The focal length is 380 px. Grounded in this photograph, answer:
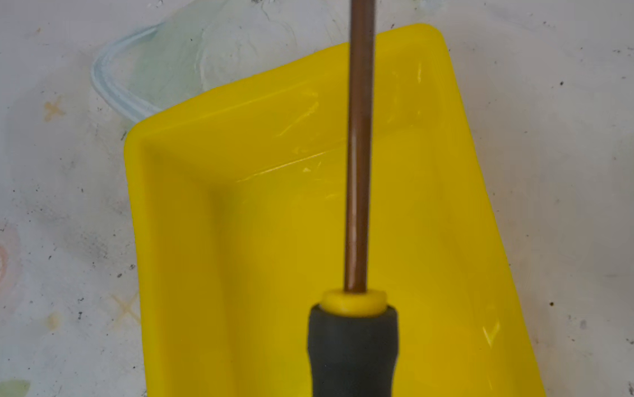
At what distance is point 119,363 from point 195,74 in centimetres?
21.9

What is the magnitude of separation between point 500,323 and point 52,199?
35.7 cm

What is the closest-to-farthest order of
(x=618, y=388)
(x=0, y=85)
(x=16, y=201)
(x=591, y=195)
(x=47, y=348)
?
(x=618, y=388)
(x=591, y=195)
(x=47, y=348)
(x=16, y=201)
(x=0, y=85)

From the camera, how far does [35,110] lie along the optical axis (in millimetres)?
377

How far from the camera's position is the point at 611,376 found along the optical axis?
0.612 ft

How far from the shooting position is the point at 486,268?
0.158 meters

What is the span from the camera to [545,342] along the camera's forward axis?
7.94 inches

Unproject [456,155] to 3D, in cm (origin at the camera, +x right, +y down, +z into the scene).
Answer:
(6.6, -1.7, 17.7)

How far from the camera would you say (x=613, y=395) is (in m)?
0.183

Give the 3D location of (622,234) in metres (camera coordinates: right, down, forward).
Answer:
(0.183, 0.020, 0.209)

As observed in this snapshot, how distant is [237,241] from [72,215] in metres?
0.154

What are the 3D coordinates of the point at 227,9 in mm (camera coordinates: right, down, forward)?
(-71, -141, 349)

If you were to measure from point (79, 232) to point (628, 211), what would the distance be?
39.3 centimetres

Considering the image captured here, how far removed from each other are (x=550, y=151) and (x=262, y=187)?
194 mm

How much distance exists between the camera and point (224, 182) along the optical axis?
28.1cm

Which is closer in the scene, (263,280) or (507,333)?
(507,333)

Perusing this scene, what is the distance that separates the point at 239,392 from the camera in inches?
9.25

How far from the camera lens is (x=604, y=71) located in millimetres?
242

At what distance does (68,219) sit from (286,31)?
22.6cm

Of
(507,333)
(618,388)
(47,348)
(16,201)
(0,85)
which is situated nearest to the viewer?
(507,333)

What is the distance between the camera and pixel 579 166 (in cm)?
22.8

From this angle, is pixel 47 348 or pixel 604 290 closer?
pixel 604 290

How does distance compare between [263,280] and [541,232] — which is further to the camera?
[263,280]
